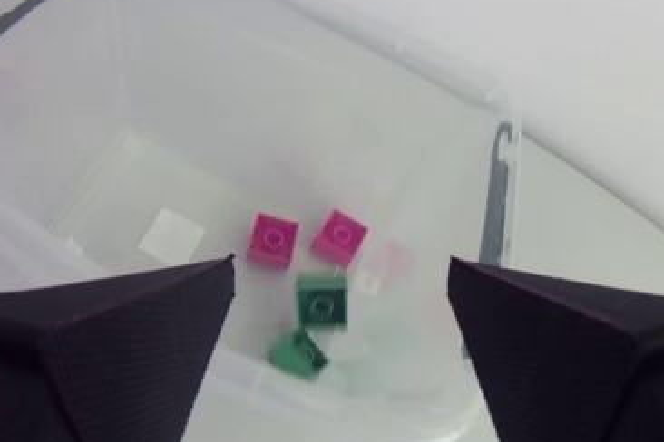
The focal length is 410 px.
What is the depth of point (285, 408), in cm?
10.3
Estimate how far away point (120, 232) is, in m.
0.28
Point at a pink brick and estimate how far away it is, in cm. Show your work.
Pixel: (336, 245)
Endpoints: (327, 260), (351, 219)
Span in pixels = √((351 - 327)² + (260 - 219)²) = 48 px
Actual span ≈ 3.6 cm
Distance = focal length × actual span / span in pixels = 410 × 3.6 / 48 = 30.8 cm
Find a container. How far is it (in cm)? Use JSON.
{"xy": [164, 100], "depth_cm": 29.5}
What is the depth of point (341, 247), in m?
0.30
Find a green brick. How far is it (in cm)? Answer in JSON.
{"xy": [320, 288], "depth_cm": 24.4}
